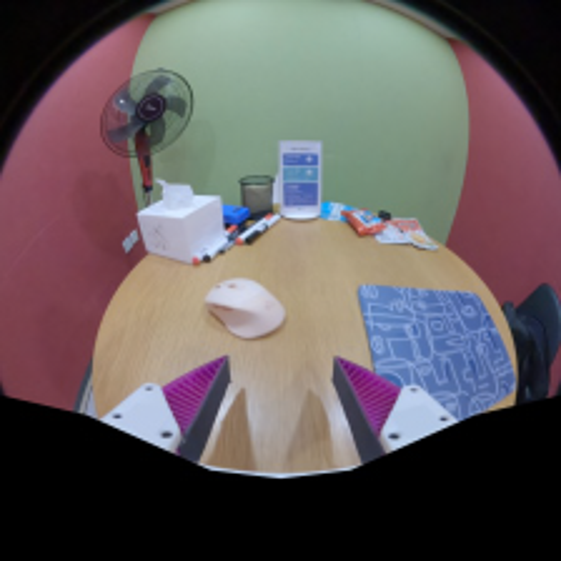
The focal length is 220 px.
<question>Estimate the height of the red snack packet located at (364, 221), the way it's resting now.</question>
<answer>35 mm</answer>
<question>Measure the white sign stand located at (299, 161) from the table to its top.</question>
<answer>189 mm</answer>
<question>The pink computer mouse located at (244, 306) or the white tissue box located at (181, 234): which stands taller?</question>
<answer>The white tissue box</answer>
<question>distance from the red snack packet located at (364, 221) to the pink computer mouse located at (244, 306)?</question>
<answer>387 mm</answer>
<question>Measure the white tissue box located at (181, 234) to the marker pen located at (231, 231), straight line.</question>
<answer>128 mm</answer>
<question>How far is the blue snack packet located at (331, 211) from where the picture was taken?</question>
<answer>587 mm</answer>
